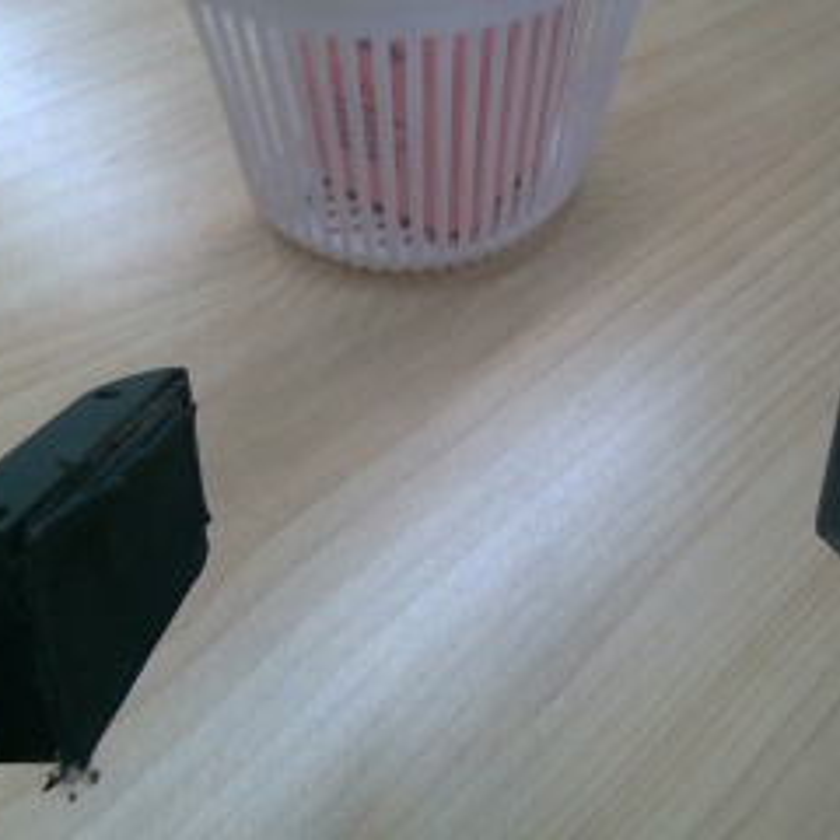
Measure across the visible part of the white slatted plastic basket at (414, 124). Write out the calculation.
Real span ≈ 11.0 cm
Edge pixels: (232, 134), (596, 134)
Apparent span = 596 - 232 = 364 px
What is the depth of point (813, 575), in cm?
19.3
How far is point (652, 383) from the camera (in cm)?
22.6
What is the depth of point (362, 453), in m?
0.208
